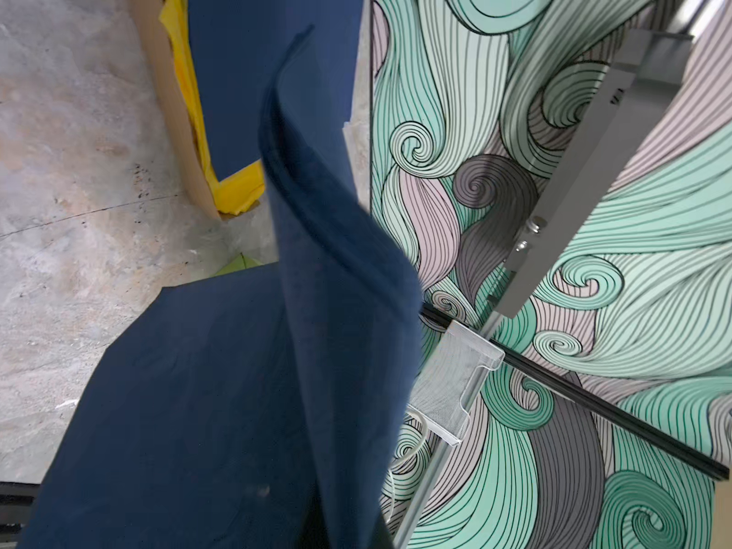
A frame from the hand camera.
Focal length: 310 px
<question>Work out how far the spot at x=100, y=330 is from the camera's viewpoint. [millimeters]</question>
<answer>It's 311 mm away.</answer>
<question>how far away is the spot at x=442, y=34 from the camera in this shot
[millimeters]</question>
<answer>About 512 mm.</answer>
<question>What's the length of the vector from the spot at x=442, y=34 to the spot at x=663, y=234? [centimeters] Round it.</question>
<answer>Close to 46 cm.</answer>
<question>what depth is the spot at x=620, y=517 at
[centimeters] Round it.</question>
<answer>That's 74 cm.</answer>
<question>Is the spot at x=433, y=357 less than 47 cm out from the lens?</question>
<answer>nope</answer>
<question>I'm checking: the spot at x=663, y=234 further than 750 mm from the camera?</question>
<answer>nope</answer>
